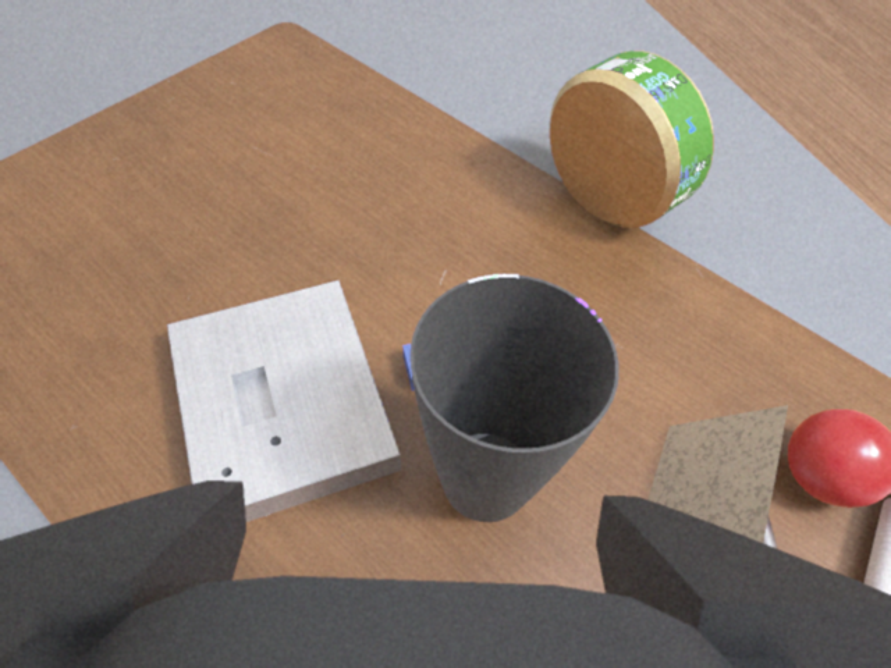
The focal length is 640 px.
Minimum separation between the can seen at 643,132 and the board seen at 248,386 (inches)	5.6
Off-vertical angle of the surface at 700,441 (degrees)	34
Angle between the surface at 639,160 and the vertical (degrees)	0
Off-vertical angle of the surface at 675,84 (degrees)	73
